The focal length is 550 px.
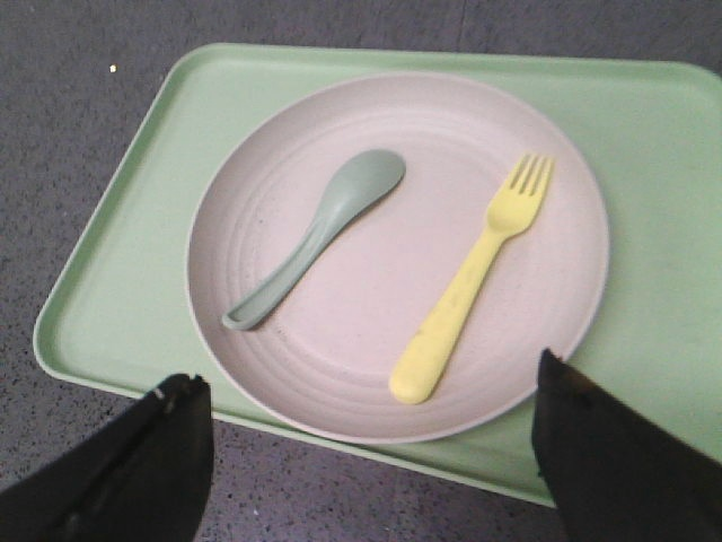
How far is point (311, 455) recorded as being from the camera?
0.924 ft

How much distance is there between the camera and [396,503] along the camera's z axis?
0.264m

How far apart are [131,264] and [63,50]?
245mm

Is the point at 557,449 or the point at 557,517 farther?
the point at 557,517

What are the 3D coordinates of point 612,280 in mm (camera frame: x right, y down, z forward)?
(132, 12, 289)

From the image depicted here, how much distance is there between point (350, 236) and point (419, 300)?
5.8cm

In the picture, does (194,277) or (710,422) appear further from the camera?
(194,277)

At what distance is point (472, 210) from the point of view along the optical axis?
0.321m

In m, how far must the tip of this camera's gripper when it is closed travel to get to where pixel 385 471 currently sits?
0.171

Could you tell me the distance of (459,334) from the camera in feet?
0.952

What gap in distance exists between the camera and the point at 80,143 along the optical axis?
421 mm

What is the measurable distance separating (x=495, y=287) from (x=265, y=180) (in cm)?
15.6

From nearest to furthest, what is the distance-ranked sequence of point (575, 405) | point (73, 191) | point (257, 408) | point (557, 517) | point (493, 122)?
point (575, 405)
point (557, 517)
point (257, 408)
point (493, 122)
point (73, 191)

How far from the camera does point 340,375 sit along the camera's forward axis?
0.292 meters

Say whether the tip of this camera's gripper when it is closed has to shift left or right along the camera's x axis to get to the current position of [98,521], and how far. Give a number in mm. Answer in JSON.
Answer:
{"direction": "left", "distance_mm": 37}

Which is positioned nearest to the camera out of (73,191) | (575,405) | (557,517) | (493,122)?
(575,405)

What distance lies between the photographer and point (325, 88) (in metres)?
0.351

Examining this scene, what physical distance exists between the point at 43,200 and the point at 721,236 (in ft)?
1.407

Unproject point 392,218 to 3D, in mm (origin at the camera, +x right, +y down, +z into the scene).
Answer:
(21, -23, 328)

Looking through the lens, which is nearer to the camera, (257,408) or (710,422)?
(710,422)

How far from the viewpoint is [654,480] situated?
0.072m

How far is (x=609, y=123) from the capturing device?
0.332 meters

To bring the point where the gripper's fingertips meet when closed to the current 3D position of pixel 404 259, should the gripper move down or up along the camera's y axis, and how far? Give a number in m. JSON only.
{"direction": "up", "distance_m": 0.031}

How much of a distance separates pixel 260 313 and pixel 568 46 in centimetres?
26.5

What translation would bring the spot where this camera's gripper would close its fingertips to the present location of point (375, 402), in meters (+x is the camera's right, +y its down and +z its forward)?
(0.006, 0.040, 0.162)

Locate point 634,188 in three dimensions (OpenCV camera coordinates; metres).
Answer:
(0.153, -0.039, 0.310)

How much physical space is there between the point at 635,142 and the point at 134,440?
1.052 feet
